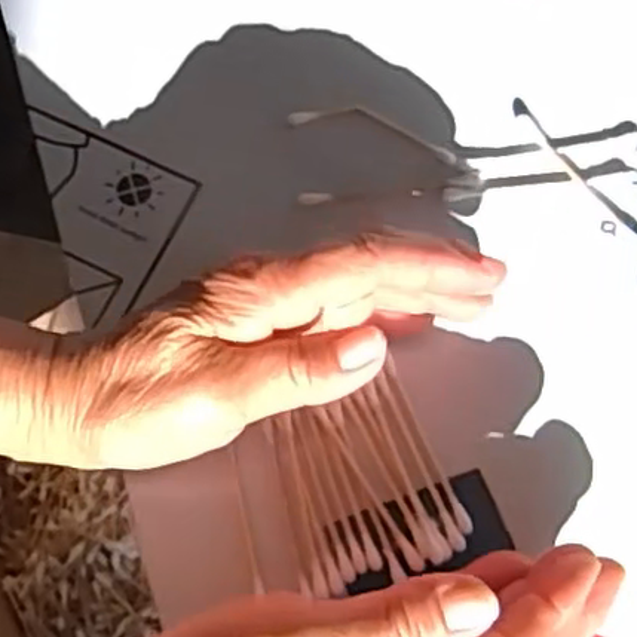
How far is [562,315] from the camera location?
0.355 m

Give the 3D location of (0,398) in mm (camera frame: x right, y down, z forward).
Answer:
(-97, 24, 284)

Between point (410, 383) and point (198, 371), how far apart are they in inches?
4.04

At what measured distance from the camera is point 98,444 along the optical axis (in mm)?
286

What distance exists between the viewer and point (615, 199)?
0.366 m

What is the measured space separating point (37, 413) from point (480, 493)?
0.156 m

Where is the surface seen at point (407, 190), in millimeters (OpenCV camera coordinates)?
(35, -51, 370)

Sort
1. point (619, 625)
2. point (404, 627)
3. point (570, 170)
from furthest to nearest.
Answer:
point (570, 170) > point (619, 625) > point (404, 627)

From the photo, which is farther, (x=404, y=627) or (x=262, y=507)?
(x=262, y=507)

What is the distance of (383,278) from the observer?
0.983 ft

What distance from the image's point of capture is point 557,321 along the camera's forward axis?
35.5 cm

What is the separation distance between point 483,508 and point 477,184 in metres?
0.124

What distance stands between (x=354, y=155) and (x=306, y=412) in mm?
107

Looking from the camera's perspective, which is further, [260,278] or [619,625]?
[619,625]

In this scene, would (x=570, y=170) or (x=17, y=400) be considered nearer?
(x=17, y=400)

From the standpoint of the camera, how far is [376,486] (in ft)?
1.113

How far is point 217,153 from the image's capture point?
0.379 metres

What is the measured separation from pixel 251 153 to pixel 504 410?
0.142 meters

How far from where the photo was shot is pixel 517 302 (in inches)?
13.93

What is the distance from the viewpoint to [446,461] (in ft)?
1.122

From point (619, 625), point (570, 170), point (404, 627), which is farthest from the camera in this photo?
point (570, 170)

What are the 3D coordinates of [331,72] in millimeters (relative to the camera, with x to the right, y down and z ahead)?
(5, -102, 387)

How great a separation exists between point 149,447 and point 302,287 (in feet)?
0.223
